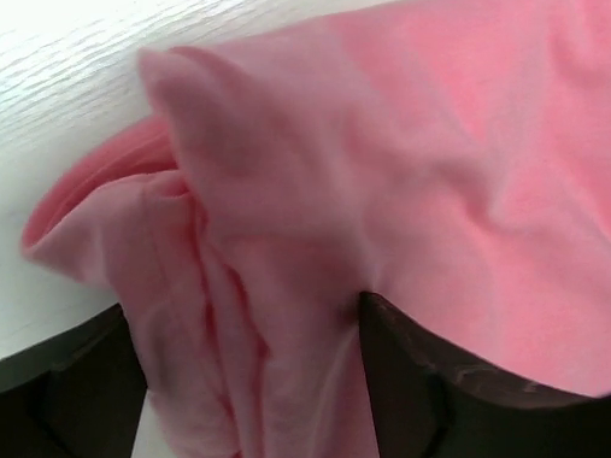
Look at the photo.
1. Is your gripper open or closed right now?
It's open.
2. Along the viewing direction, how far away is the salmon-pink t-shirt at pixel [440, 172]? Tell me briefly.
The depth is 5.6 inches.
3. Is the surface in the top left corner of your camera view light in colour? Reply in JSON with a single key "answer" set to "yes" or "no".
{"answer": "yes"}
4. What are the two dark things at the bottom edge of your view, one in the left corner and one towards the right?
They look like the fingers of my gripper.
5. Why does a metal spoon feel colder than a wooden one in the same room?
Metal conducts heat away from your hand faster than wood does.
